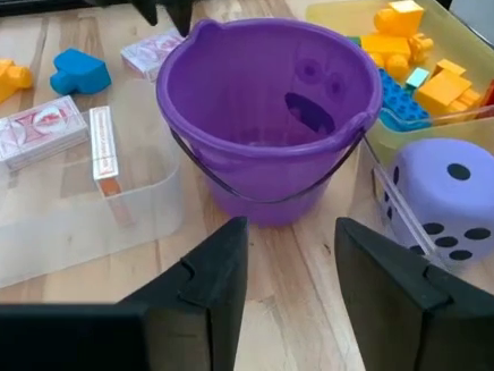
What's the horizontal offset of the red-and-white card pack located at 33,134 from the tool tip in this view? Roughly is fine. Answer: left: 25 centimetres
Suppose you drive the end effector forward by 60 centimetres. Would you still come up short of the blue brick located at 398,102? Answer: nope
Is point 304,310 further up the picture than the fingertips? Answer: nope
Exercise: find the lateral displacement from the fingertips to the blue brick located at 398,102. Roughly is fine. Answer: right: 14 centimetres
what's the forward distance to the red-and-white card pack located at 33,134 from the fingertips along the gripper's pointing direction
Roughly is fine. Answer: 29 centimetres
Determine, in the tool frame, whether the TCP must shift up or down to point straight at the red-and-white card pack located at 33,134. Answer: down
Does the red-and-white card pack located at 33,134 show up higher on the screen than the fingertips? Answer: yep
